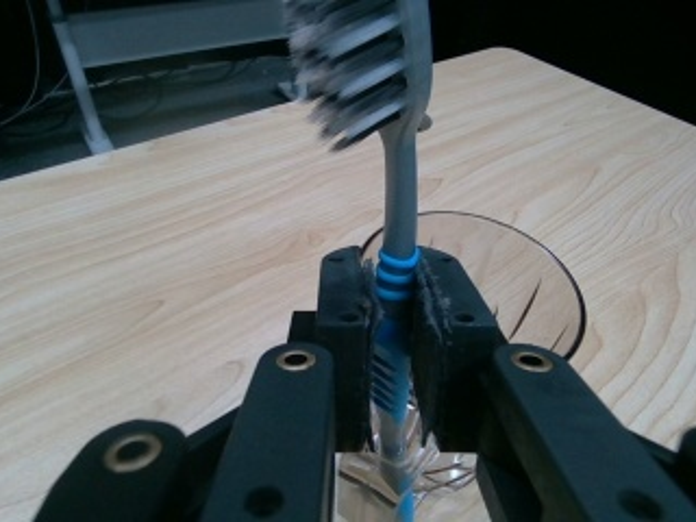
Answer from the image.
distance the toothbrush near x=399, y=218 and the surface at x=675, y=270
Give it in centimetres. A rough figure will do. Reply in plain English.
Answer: The toothbrush near x=399, y=218 and the surface at x=675, y=270 are 32 centimetres apart.
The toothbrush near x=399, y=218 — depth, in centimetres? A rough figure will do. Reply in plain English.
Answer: The depth of the toothbrush near x=399, y=218 is 9 centimetres.
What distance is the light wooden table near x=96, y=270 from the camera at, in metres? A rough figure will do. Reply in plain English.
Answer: The depth of the light wooden table near x=96, y=270 is 0.29 metres.
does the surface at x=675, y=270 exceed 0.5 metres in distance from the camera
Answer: no
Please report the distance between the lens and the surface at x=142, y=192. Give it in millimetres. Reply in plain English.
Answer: From where the picture was taken, the surface at x=142, y=192 is about 343 millimetres away.
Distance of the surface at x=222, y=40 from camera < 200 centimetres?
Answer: yes
